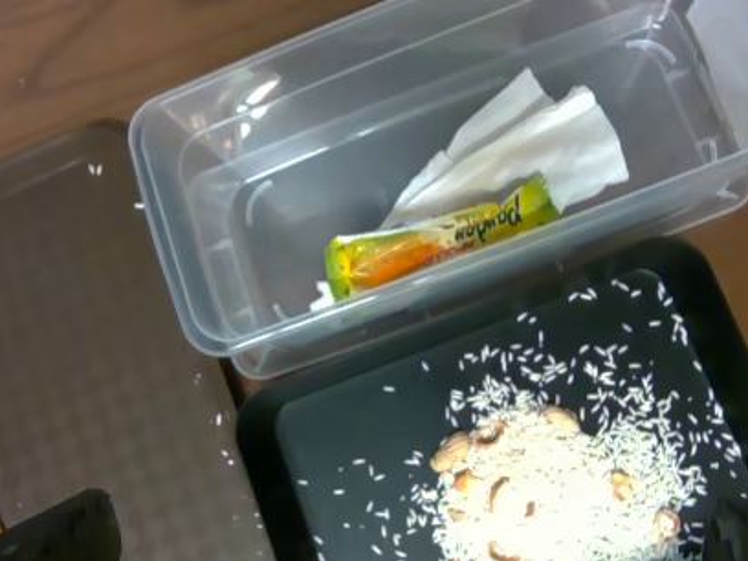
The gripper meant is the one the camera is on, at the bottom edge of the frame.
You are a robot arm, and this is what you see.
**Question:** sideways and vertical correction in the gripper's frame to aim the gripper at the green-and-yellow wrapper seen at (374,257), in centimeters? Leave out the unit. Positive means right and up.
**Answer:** [-1.8, -3.0]

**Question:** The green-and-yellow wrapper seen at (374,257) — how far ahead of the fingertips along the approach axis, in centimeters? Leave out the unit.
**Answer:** 24.4

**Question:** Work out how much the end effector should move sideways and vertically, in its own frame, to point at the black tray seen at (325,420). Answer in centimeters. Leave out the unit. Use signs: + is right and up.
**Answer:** [-4.8, -12.7]

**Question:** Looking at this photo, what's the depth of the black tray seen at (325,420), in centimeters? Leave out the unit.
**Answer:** 35.6

